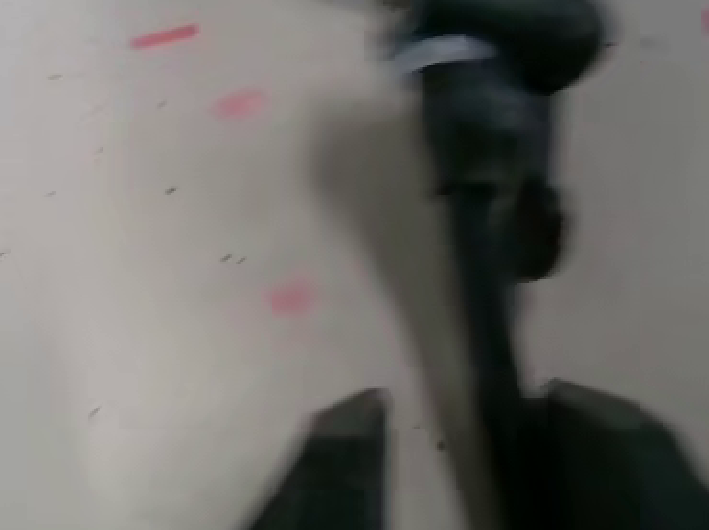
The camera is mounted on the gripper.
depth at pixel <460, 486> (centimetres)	9.1
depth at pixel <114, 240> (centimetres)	11.6
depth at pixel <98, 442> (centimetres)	10.1
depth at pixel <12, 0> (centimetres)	13.8
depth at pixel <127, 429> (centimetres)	10.2
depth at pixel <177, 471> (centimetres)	9.8
